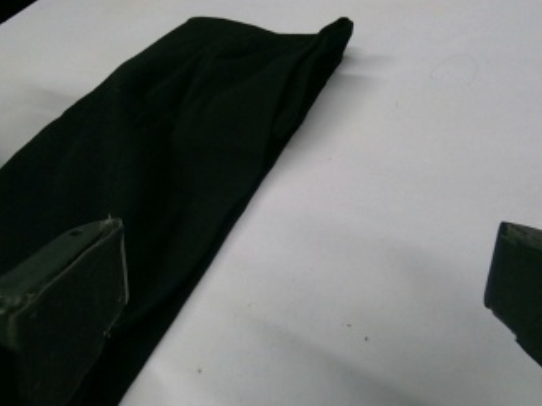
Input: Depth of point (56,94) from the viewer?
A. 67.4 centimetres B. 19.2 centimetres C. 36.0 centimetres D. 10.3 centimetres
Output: C
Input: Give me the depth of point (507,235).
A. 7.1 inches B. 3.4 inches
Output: B
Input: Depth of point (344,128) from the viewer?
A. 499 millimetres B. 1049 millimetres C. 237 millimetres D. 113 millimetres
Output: C
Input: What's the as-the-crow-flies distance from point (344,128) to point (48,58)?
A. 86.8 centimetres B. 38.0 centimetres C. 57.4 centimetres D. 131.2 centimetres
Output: B
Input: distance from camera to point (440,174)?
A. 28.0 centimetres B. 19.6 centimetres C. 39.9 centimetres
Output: B
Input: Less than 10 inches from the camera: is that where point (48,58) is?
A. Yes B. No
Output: B
